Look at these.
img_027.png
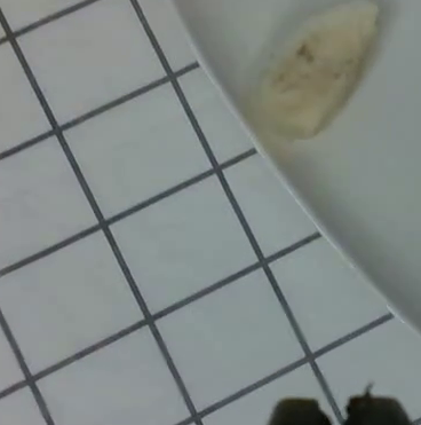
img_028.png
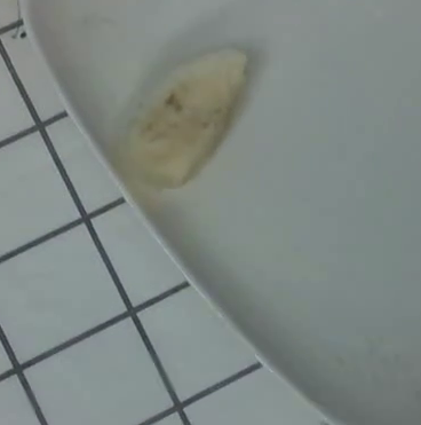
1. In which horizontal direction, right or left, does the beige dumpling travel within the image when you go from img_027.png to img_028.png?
left
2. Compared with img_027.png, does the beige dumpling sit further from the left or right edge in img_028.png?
right
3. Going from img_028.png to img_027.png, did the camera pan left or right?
left
